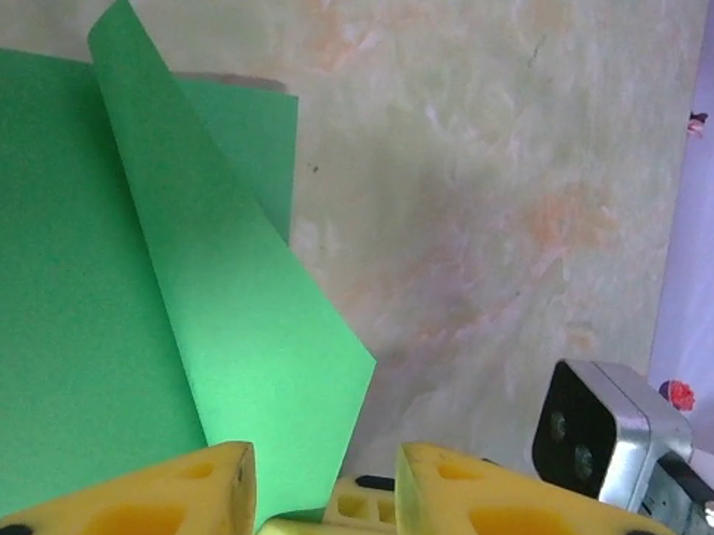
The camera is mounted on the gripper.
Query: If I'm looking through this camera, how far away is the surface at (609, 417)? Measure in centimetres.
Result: roughly 16.2 cm
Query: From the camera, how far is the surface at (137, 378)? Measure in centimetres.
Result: roughly 15.6 cm
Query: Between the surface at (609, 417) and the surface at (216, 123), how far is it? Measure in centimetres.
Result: roughly 13.7 cm
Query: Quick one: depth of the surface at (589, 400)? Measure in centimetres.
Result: roughly 17.2 cm
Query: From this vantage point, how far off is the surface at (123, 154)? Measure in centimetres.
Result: roughly 13.1 cm
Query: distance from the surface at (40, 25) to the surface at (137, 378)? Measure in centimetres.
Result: roughly 9.1 cm
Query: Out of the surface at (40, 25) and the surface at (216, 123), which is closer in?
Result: the surface at (40, 25)
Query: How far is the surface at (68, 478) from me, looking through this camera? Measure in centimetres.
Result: roughly 14.4 cm
